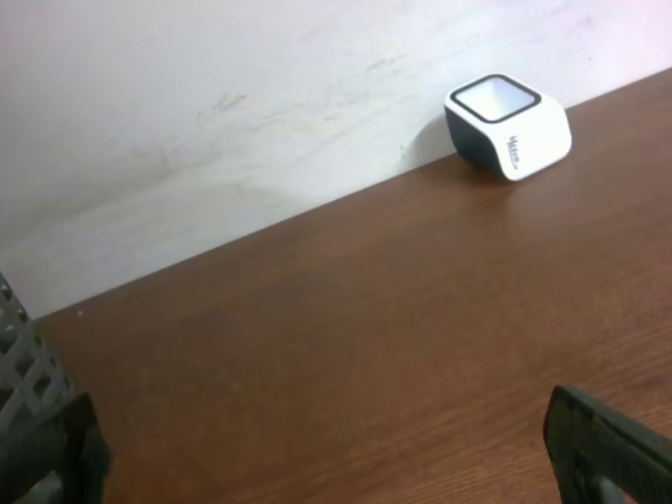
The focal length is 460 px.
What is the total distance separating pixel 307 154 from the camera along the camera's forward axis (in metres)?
0.60

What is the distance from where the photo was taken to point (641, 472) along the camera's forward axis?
65 mm

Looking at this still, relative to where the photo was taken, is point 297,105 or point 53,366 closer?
point 53,366

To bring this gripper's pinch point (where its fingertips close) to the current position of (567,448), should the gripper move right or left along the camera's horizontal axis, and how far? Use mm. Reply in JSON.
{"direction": "right", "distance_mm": 46}

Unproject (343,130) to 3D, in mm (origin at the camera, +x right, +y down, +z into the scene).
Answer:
(9, -157, 591)

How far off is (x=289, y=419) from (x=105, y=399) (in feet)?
0.69

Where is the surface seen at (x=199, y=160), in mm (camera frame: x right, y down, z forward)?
(-177, -119, 583)

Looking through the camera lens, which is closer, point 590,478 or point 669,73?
point 590,478

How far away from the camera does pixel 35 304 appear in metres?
0.65

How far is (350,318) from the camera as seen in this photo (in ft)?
1.33

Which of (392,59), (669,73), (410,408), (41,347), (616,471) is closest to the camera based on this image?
(616,471)

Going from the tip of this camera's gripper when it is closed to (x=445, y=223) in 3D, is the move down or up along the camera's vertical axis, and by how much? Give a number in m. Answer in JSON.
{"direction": "up", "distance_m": 0.064}

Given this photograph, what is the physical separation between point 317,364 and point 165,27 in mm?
413

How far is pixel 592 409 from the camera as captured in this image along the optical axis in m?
0.08

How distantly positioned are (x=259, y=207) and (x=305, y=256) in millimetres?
137

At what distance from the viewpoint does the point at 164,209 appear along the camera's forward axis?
60.9 centimetres

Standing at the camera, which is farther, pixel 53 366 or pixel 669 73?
pixel 669 73

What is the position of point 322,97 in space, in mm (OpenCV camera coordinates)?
(-17, -193, 568)

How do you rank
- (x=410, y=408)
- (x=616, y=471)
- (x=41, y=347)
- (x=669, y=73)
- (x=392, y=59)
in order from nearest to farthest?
(x=616, y=471) → (x=410, y=408) → (x=41, y=347) → (x=392, y=59) → (x=669, y=73)

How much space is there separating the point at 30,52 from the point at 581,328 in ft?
2.02

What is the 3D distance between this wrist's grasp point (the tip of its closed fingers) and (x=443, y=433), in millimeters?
214

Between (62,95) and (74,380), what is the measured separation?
32.9cm

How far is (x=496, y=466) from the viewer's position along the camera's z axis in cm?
25.3

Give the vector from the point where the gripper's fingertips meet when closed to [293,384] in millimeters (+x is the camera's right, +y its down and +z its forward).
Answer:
(-31, 72, 268)

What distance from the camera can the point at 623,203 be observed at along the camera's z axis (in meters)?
0.41

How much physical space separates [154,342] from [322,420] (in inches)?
9.90

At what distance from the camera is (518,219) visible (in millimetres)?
445
